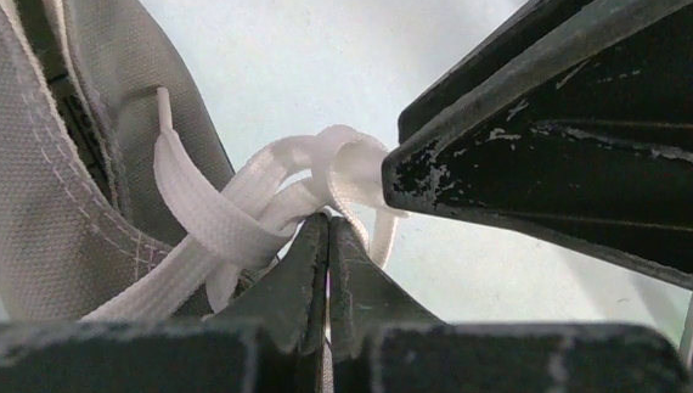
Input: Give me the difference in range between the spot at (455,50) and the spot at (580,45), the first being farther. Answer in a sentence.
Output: The front-to-back separation from the spot at (580,45) back to the spot at (455,50) is 187 millimetres.
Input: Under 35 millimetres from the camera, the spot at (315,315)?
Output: no
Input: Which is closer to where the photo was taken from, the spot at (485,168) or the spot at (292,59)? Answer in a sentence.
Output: Out of the spot at (485,168) and the spot at (292,59), closest to the camera is the spot at (485,168).
